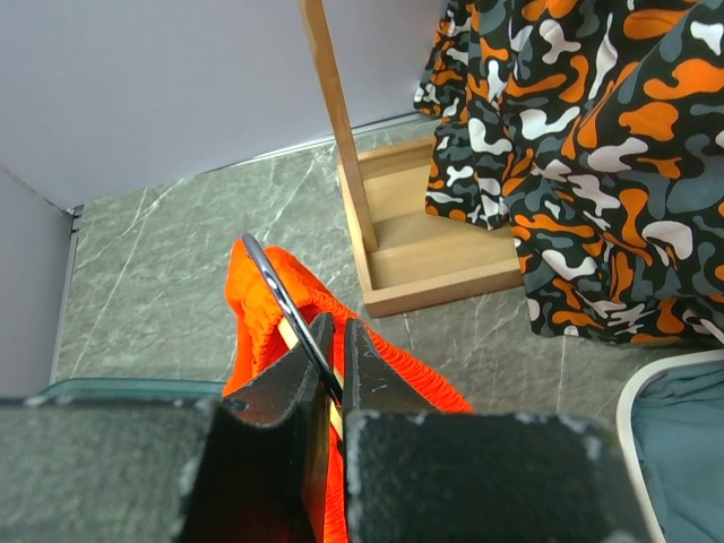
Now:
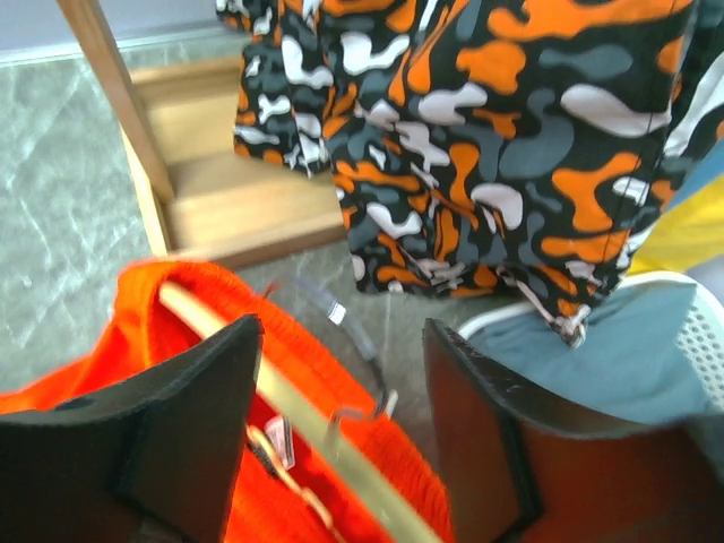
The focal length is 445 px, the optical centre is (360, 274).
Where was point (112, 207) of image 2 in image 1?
[331, 254]
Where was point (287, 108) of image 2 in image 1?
[471, 173]
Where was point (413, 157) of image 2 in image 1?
[585, 204]
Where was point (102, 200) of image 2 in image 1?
[324, 249]
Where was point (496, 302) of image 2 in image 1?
[684, 351]
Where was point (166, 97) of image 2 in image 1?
[375, 171]
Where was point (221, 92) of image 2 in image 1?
[416, 164]
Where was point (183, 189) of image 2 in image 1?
[384, 241]
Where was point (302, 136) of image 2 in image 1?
[483, 195]
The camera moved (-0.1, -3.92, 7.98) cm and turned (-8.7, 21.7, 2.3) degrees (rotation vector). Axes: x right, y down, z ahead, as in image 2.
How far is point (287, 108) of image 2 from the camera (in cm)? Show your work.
Match in image 1: (471, 173)
Lens distortion: small
Corrected for the turn = (471, 173) rotated by (8.7, -21.7, -2.3) degrees = (295, 100)
Shift in x = 295 - 287 = 8 px, too small to triangulate
Depth by eye: about 52.5 cm
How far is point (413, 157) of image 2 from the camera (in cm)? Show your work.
Match in image 1: (585, 204)
Lens distortion: small
Corrected for the turn = (585, 204) rotated by (8.7, -21.7, -2.3) degrees = (400, 138)
Shift in y = 138 - 157 = -19 px
Pixels from centre = 138 - 274 = -136 px
Depth = (focal length * move down - pixels from centre * move ahead) / shift = (445 * (-3.92) - (-136) * 7.98) / (-19) = (-1744.4 - (-1085.28)) / (-19) = -659.12 / (-19) = 34.7 cm
